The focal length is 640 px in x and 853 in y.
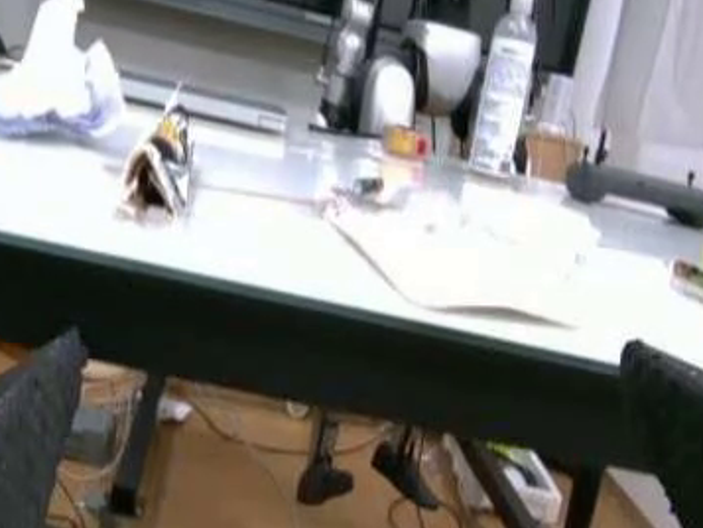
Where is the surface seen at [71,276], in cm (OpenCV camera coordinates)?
(-12.8, 0.4, 28.0)

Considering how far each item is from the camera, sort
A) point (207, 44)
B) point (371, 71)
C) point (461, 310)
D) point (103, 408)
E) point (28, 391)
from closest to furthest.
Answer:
1. point (28, 391)
2. point (461, 310)
3. point (371, 71)
4. point (103, 408)
5. point (207, 44)

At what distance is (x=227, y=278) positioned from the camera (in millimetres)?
289

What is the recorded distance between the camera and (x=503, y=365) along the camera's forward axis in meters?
0.308

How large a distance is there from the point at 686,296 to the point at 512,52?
43.0 centimetres

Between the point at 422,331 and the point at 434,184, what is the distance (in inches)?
16.57

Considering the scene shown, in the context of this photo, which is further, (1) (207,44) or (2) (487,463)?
(1) (207,44)

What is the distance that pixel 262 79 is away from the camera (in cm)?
255.6

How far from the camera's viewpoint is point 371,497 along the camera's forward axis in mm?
1791

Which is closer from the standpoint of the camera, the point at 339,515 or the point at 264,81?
the point at 339,515

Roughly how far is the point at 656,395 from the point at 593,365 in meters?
0.208

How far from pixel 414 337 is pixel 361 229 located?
11.9 cm

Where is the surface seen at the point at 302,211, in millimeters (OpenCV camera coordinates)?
(-35, -27, 446)

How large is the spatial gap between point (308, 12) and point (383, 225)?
210.0cm

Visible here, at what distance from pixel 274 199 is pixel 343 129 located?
781 mm

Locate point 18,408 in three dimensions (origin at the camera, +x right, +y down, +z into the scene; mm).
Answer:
(-50, 16, 89)

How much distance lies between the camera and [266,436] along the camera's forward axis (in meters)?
1.919

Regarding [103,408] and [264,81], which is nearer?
[103,408]

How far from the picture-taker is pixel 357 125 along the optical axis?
4.003 ft

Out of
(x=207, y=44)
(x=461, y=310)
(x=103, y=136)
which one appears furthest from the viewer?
(x=207, y=44)

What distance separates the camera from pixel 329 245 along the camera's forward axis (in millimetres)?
381

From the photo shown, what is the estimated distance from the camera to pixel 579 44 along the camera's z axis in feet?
8.420

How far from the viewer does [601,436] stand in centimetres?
32.5
